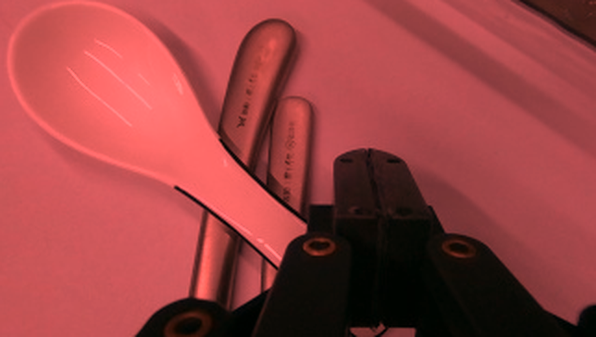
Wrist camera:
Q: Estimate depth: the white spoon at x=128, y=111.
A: I'd estimate 0.135 m.
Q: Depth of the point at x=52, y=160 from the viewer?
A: About 0.136 m from the camera.
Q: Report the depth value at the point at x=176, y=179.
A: 0.124 m from the camera.
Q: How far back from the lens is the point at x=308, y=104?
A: That's 0.126 m.
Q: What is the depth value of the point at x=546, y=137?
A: Maybe 0.113 m.
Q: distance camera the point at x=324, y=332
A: The camera is 0.050 m from the point at x=324, y=332.
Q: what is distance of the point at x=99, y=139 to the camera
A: About 0.132 m from the camera.
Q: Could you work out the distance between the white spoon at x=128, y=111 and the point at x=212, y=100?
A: approx 0.027 m
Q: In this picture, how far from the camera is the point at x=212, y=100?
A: Its depth is about 0.133 m.
